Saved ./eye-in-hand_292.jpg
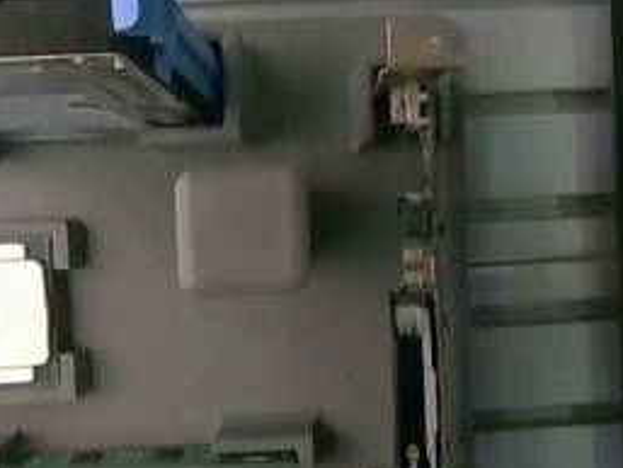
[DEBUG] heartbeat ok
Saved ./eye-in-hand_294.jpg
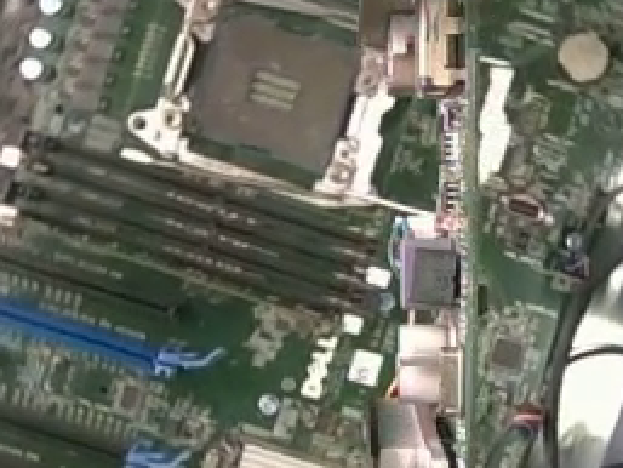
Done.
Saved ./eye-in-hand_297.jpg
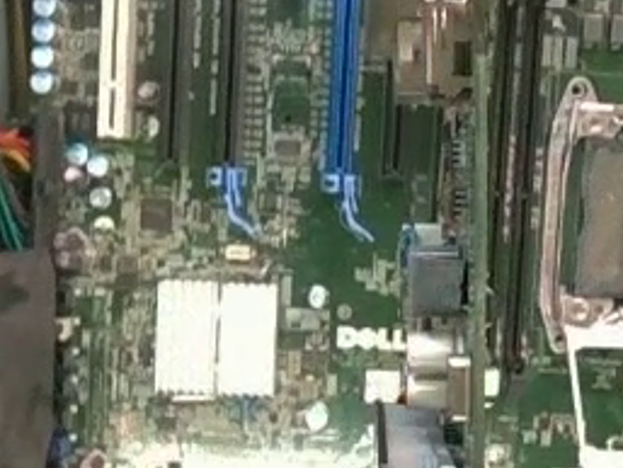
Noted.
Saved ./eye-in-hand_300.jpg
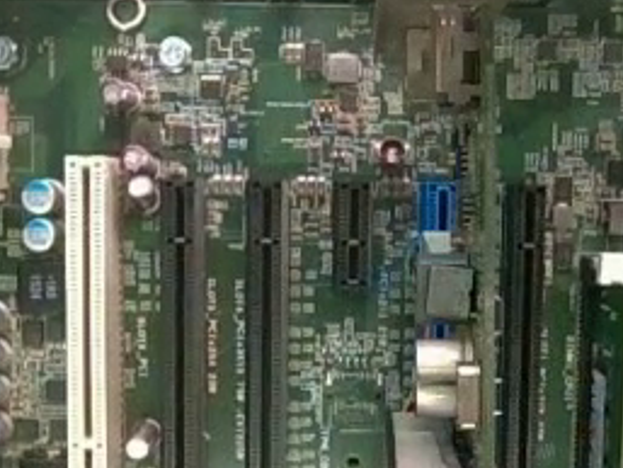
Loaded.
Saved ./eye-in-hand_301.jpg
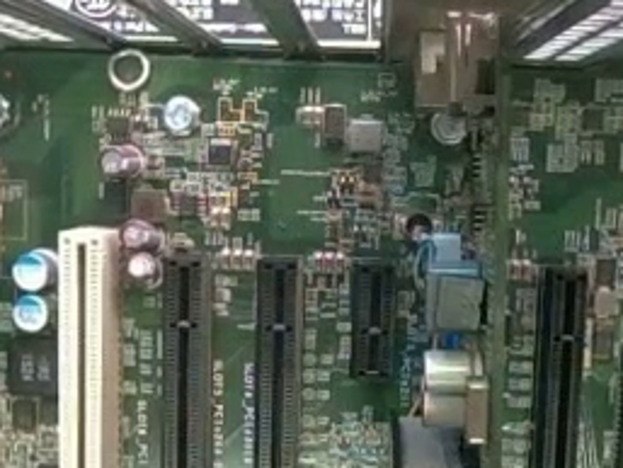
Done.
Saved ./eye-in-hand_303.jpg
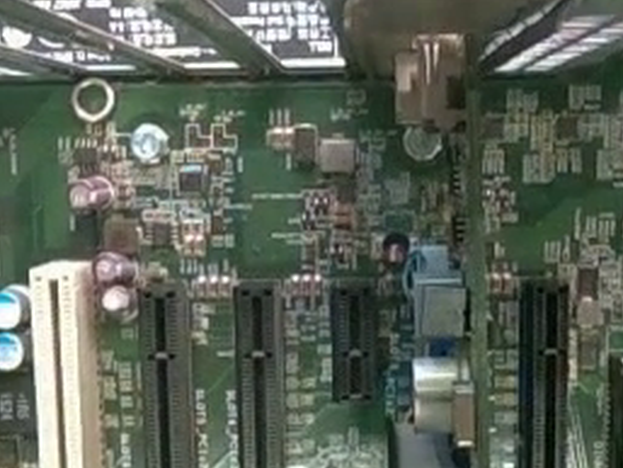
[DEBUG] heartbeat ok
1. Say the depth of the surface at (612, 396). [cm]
20.1
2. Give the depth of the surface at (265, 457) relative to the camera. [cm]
21.0
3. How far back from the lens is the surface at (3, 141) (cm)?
20.8
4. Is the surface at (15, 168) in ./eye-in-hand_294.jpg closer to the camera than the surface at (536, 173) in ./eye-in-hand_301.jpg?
no
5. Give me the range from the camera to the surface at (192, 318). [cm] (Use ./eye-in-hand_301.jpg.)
21.1
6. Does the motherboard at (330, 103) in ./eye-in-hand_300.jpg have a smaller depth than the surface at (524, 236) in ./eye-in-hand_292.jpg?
yes
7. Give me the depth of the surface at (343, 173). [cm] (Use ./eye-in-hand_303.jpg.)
20.3
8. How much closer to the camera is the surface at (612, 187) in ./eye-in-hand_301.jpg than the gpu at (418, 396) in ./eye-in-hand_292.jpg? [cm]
7.4
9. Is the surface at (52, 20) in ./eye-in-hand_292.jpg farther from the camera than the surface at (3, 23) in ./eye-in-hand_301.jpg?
yes
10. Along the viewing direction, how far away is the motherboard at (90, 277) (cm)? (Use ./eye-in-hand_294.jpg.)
38.7
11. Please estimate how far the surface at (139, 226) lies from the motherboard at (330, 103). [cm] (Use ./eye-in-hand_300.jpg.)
5.5
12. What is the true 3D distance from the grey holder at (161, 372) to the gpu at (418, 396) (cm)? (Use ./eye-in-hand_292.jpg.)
11.7
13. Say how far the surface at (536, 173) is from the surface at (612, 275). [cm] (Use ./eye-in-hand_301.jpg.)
2.8
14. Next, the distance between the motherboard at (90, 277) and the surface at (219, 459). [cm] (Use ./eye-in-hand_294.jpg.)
8.9
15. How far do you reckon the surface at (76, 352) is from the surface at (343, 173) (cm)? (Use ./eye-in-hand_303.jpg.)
6.6
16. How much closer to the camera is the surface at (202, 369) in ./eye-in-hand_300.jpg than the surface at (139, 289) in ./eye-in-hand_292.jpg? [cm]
12.3
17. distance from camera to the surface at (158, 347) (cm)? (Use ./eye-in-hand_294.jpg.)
37.9
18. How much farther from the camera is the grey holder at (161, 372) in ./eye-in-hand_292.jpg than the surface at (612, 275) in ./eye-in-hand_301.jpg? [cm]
15.1
